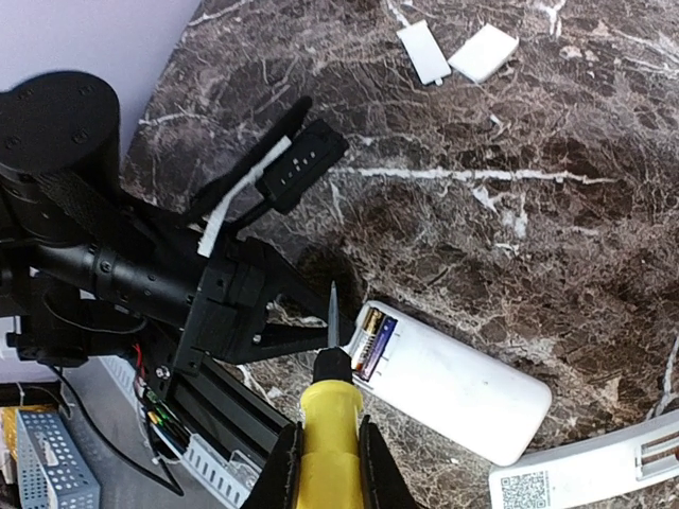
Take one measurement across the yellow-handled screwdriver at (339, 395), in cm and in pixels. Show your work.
Physical size ≈ 1.7 cm
Edges: (302, 395), (361, 395)
Size in the image = 361 − 302 = 59 px
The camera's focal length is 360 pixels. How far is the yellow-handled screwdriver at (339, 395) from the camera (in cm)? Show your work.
Depth = focal length × physical size ÷ size in the image = 360 × 1.7 ÷ 59 = 10.4 cm
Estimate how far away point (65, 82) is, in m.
0.109
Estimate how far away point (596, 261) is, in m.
0.174
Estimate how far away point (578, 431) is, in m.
0.163
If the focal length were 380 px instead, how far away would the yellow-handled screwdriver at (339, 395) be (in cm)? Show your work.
Depth = focal length × physical size ÷ size in the image = 380 × 1.7 ÷ 59 = 10.9 cm
